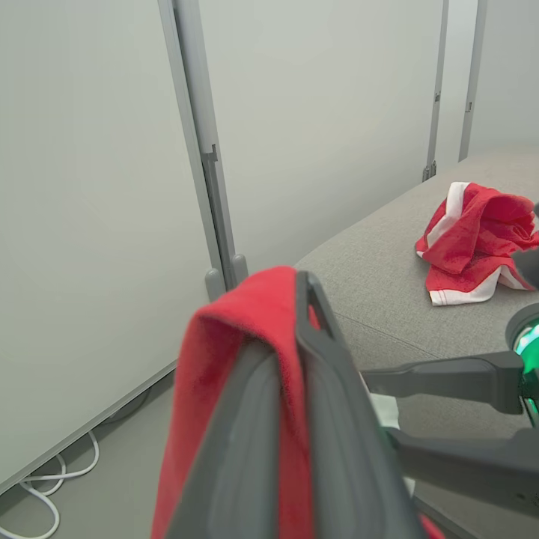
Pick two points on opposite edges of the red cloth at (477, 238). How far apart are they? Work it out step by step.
Actual size ≈ 14.4 cm
Edges: (464, 182), (491, 296)
Apparent size = sqrt((491 - 464)^2 + (296 - 182)^2) = 117 px
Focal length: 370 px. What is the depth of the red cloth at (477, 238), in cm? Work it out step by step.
Distance from the camera = focal length * actual size / apparent size = 370 * 14.4 / 117 = 45.5 cm
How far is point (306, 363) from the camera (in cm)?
7.1
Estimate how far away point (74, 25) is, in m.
0.502
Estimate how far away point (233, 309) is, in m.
0.083
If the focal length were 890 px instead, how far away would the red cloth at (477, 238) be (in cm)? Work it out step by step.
Distance from the camera = focal length * actual size / apparent size = 890 * 14.4 / 117 = 109.5 cm
